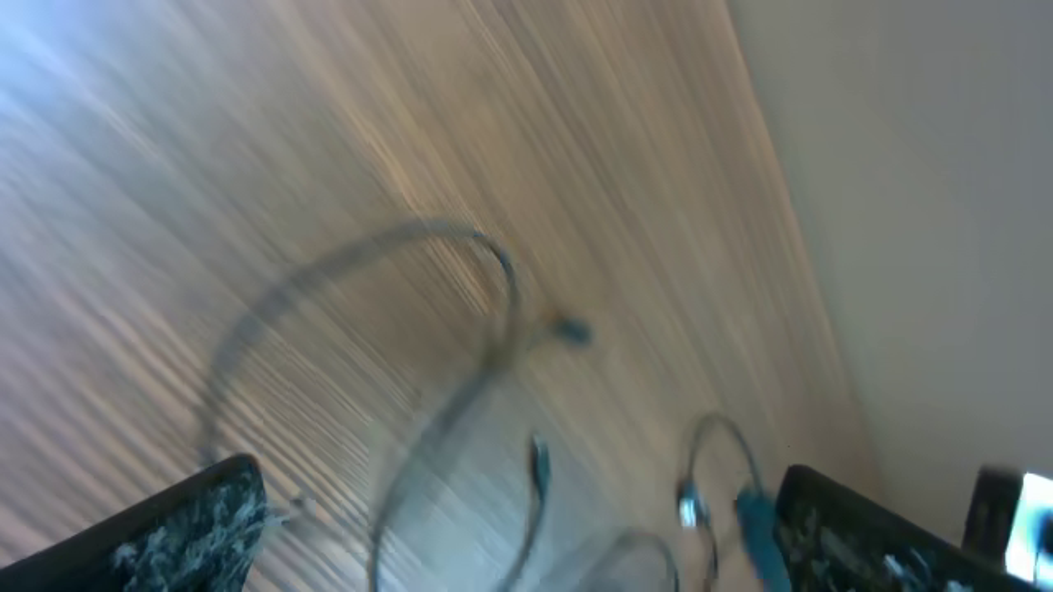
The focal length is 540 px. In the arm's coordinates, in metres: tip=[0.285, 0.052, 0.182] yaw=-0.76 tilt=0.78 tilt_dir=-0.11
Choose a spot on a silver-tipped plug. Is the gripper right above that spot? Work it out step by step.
Silver-tipped plug: at (691, 505)
Spot straight below the gripper: (264, 359)
Offset right in the image: about 0.354 m
Offset up in the image: about -0.159 m
Image right, in the arm's axes = (cos(yaw), sin(yaw)) = (cos(-0.76), sin(-0.76)) = (0.725, -0.689)
Image up, in the arm's axes = (-sin(yaw), cos(yaw)) = (0.689, 0.725)
Move = offset right * image right + offset up * image up = 0.354 * (0.725, -0.689) + (-0.159) * (0.689, 0.725) = (0.147, -0.359) m
Target = tip + move = (0.285, 0.052) + (0.147, -0.359) = (0.432, -0.307) m
Length of the move = sqrt(0.147^2 + (-0.359)^2) = 0.388 m
Lined up (within 0.02 m)? 0.388 >= 0.02, so no
